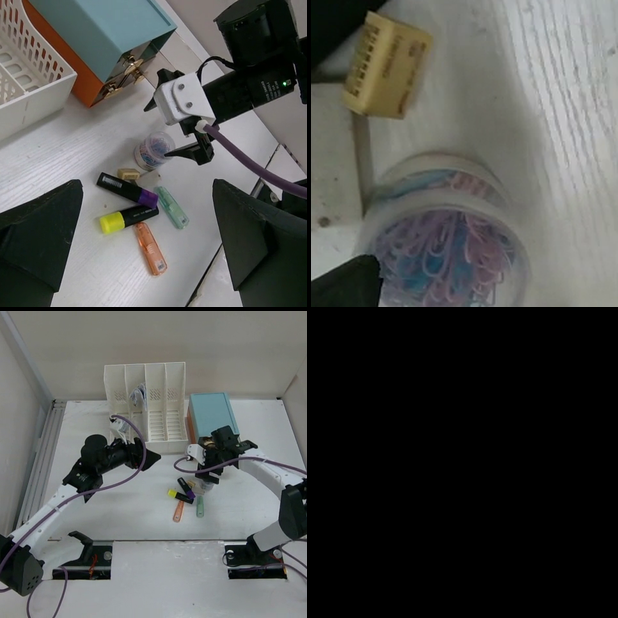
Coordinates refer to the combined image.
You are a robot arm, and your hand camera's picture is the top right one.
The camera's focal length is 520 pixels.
width of the tan eraser at (387, 65) in scene ... 0.022 m
approx. length of the tan eraser at (387, 65) ... 0.032 m
